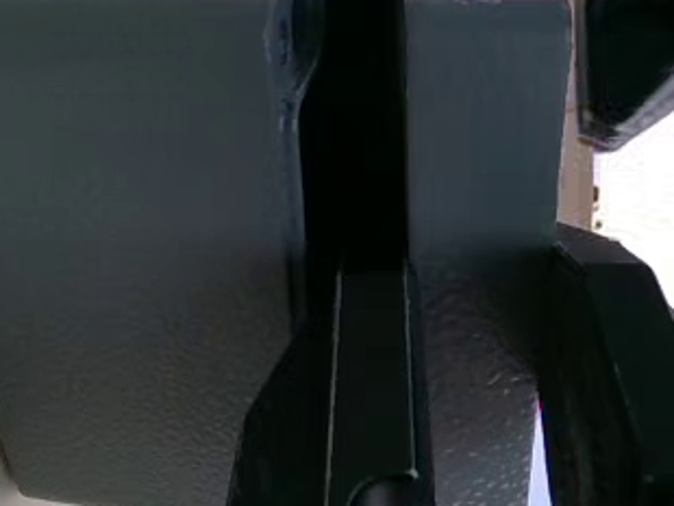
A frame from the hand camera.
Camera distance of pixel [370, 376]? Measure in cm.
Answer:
Roughly 7.0 cm.
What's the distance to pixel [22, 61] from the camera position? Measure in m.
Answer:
Close to 0.081 m.
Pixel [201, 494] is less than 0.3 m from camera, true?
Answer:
Yes
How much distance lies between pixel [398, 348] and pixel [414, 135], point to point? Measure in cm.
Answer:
My estimate is 2.2 cm.
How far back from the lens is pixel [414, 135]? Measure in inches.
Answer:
Close to 3.3 in.
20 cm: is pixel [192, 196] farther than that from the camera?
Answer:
No
